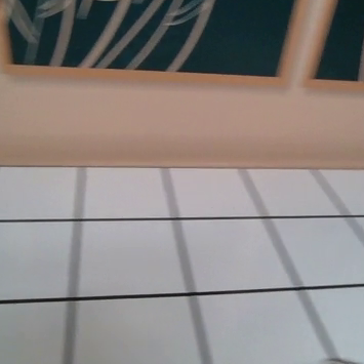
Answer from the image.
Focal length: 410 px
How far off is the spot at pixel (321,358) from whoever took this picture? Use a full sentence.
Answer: The camera's distance to the spot at pixel (321,358) comes out to 307 mm.
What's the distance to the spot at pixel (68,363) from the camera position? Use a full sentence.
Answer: The range from the camera to the spot at pixel (68,363) is 281 mm.
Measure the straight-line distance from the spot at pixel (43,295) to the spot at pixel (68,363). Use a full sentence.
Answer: Between the spot at pixel (43,295) and the spot at pixel (68,363), the distance is 67 mm.
